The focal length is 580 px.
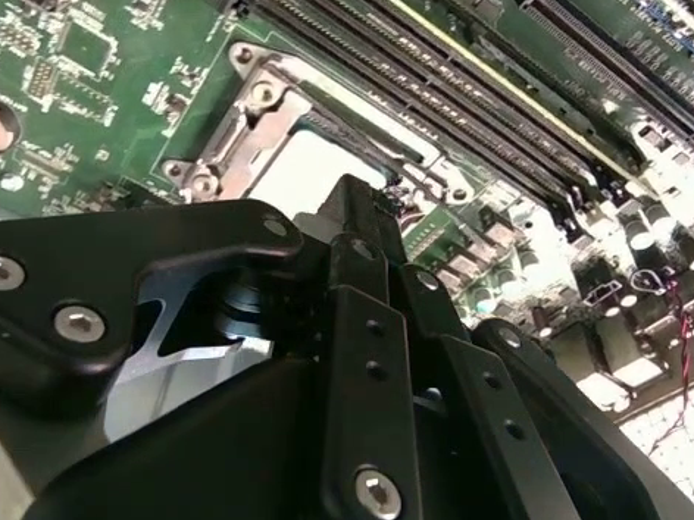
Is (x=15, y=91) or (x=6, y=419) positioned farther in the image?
(x=15, y=91)

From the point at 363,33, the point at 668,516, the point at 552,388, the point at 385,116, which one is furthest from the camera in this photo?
the point at 385,116

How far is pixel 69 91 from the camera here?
200 millimetres

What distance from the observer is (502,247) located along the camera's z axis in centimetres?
23.9

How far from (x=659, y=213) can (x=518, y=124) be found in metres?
0.066

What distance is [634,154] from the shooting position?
0.197 m

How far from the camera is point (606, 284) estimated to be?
0.775 feet

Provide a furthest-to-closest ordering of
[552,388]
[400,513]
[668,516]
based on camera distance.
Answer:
[552,388]
[668,516]
[400,513]

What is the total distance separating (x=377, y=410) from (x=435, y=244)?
6.68 inches

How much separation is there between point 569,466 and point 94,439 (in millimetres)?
73

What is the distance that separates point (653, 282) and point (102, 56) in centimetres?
21.7

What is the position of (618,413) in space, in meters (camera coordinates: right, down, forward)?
(0.117, 0.066, 0.258)

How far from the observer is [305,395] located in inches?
3.22

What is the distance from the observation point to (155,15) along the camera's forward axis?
18.1cm

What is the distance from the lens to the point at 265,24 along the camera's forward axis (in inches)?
7.15

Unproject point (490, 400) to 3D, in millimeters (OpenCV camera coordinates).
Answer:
(21, 21, 87)

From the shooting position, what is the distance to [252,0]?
16.7 centimetres

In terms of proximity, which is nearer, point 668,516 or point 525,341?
point 668,516

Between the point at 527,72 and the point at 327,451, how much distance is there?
0.144 m

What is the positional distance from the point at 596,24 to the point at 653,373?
0.478 ft

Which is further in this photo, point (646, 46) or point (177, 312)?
point (646, 46)

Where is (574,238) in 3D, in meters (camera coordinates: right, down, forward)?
(0.081, -0.008, 0.211)

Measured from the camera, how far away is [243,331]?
0.107 metres
